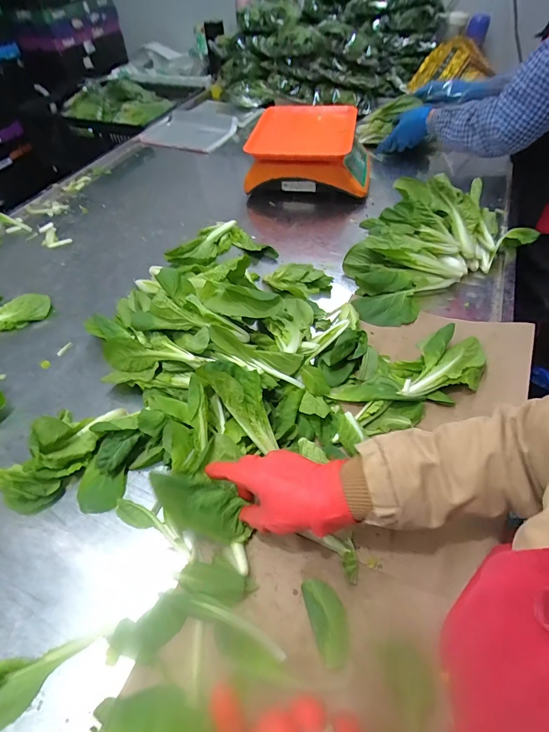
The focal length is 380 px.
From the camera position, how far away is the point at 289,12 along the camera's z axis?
3.552ft

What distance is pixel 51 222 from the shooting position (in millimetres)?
854

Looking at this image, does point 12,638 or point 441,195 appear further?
point 441,195

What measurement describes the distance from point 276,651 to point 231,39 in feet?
4.72

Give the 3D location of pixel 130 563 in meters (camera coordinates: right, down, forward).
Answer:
(-0.161, 0.221, 0.424)

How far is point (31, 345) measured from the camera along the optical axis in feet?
2.08

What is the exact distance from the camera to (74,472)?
478 mm

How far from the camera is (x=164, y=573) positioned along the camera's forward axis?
1.361 feet

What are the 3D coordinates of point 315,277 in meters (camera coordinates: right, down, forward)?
(0.073, -0.159, 0.685)

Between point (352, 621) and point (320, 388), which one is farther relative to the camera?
point (320, 388)

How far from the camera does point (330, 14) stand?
112.5 centimetres

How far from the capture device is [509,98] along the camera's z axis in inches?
28.12

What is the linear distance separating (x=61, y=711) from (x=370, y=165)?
1.23 metres

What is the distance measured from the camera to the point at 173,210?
0.88m

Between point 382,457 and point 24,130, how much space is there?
5.435 ft

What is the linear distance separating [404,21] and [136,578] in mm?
1402

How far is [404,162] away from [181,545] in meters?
1.10

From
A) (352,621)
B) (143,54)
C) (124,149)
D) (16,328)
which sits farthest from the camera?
(143,54)

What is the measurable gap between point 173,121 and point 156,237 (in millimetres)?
586

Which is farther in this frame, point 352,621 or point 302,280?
point 302,280

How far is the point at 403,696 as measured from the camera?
33.7 cm

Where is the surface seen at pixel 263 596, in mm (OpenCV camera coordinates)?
(-11, 240, 396)

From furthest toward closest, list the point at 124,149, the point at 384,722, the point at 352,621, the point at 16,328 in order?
1. the point at 124,149
2. the point at 16,328
3. the point at 352,621
4. the point at 384,722
